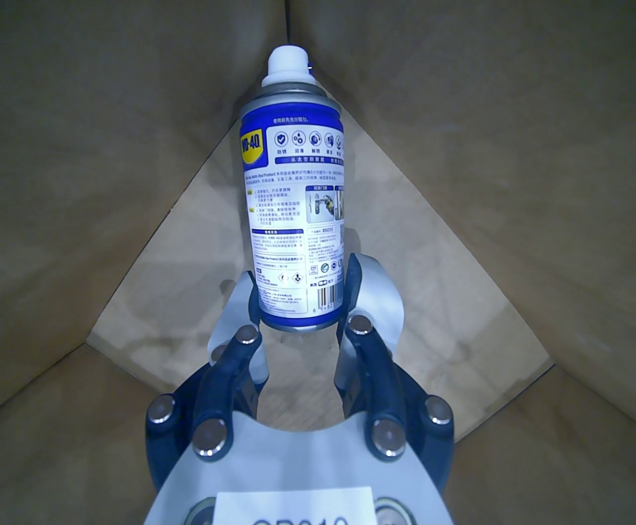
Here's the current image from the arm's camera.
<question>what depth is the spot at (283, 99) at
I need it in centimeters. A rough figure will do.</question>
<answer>9 cm</answer>
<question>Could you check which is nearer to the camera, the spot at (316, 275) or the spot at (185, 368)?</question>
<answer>the spot at (316, 275)</answer>
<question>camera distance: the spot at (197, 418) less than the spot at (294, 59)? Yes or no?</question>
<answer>yes</answer>
